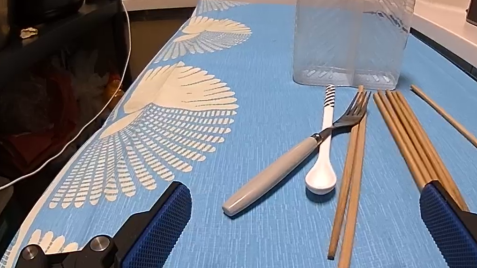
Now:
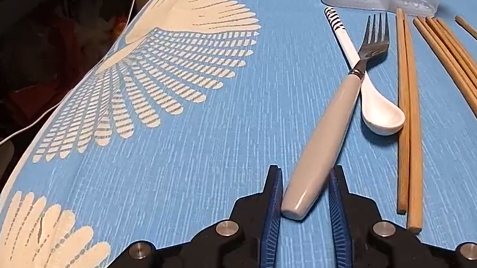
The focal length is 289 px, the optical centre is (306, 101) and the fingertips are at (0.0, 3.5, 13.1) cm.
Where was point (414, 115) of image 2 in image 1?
[355, 181]
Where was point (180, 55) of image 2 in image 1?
[171, 130]
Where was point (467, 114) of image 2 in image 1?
[405, 180]
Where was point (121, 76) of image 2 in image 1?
[123, 145]
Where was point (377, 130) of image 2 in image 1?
[315, 191]
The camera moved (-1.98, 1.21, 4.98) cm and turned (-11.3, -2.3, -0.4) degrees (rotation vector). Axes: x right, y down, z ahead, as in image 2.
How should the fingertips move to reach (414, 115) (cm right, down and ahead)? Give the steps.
Match in image 1: (355, 181)
Lens distortion: too large to triangulate
Depth by eye ≈ 16.2 cm
Right of the camera ≈ 6.4 cm
Down from the camera ≈ 0.8 cm
Offset = (right, down, depth) - fingertips = (6.4, 0.8, 16.2) - (0.0, 3.5, 13.1) = (6.4, -2.7, 3.1) cm
If I closed now, would that point be between the fingertips? no
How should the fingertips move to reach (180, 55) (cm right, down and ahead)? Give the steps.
Match in image 1: (171, 130)
Lens distortion: too large to triangulate
Depth by eye ≈ 21.0 cm
Right of the camera ≈ -10.0 cm
Down from the camera ≈ -3.6 cm
Offset = (right, down, depth) - fingertips = (-10.0, -3.6, 21.0) - (0.0, 3.5, 13.1) = (-10.0, -7.1, 7.9) cm
If I closed now, would that point be between the fingertips? no
